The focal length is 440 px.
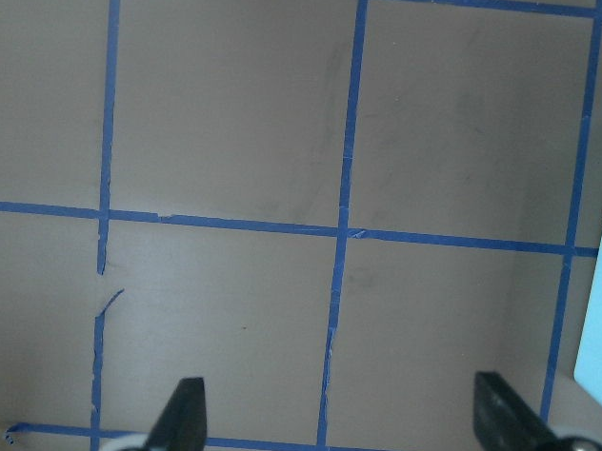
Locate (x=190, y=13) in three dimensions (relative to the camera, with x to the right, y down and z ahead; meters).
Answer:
(-0.110, -0.210, 0.438)

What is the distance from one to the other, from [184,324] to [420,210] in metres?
0.276

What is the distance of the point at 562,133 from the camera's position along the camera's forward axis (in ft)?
1.474

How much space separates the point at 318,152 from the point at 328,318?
0.174 m

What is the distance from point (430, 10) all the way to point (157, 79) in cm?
28.0

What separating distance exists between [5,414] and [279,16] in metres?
0.514

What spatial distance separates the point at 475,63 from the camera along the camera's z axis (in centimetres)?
44.2

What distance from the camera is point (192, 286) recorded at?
467 millimetres

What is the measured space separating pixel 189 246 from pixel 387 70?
0.270m

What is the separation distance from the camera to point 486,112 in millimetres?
447

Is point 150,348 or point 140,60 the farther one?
point 150,348

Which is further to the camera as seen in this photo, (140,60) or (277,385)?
(277,385)

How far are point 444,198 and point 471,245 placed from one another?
0.058m

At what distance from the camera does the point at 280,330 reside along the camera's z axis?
1.549ft

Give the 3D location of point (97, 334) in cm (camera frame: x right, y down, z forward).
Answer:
(-21.6, 11.6, 47.3)

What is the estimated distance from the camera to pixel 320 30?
1.441ft

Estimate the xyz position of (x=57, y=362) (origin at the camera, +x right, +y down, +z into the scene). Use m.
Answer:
(-0.261, 0.148, 0.476)

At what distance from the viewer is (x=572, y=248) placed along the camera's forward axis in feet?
1.517

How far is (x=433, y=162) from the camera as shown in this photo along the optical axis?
453 millimetres

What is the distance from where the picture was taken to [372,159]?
17.82 inches
